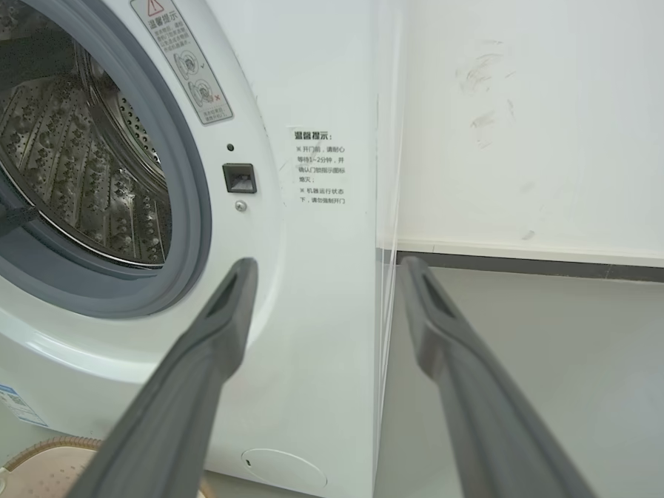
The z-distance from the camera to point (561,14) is 61.0 centimetres.
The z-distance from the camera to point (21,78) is 44.7 centimetres.
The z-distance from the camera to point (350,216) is 23.5 centimetres.
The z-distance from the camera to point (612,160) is 71.7 centimetres.
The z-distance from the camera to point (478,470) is 6.2 centimetres.
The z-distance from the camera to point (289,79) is 19.5 centimetres.
